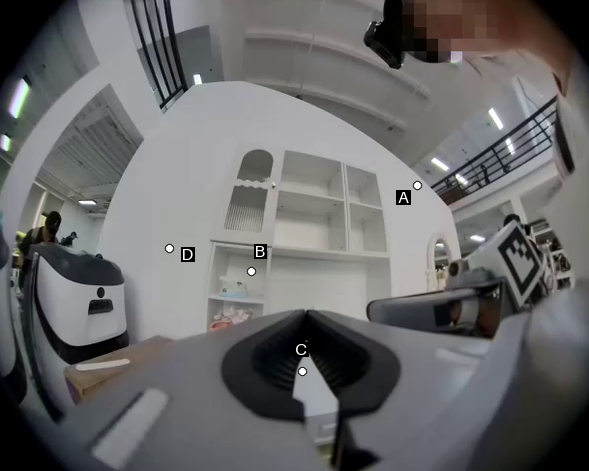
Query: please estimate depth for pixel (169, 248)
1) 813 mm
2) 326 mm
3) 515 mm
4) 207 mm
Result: 1
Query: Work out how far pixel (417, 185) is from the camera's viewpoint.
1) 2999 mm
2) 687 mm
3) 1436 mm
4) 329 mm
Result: 3
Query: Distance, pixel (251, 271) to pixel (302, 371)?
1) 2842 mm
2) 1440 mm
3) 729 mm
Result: 3
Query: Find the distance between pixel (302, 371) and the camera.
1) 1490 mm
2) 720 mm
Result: 2
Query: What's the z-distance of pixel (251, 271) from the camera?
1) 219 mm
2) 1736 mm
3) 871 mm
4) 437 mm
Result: 3
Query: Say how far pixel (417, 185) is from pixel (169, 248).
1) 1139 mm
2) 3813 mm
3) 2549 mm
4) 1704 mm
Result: 3
